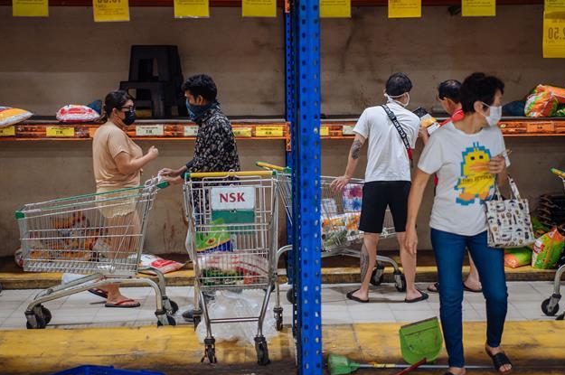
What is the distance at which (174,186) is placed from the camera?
29.4 feet

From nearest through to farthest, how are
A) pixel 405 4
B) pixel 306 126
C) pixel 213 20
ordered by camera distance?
1. pixel 306 126
2. pixel 405 4
3. pixel 213 20

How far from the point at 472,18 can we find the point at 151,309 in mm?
4425

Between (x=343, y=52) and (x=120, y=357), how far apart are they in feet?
14.7

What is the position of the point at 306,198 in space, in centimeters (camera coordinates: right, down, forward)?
(12, 5, 431)

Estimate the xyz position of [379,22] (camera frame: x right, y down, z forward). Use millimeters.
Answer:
(987, -1687, 8878)

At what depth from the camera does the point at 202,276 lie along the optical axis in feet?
18.1

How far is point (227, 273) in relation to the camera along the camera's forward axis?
5.50 meters

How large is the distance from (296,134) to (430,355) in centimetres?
159

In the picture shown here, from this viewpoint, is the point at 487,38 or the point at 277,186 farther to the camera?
the point at 487,38

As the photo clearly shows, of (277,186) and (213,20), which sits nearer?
(277,186)

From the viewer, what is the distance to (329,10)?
17.1ft

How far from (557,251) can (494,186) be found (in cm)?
340

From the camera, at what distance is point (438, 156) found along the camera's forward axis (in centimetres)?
487

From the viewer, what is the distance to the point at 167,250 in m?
9.03

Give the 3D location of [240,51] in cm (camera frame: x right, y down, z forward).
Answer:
(-43, -138, 888)

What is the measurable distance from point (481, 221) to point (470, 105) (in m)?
0.66

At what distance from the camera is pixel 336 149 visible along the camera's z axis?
8984mm

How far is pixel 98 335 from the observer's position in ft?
19.9

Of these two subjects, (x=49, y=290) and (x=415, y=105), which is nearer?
(x=49, y=290)

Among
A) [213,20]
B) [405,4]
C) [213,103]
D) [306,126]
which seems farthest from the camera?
[213,20]

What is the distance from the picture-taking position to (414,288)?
7298mm

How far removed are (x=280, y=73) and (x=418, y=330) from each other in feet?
14.0
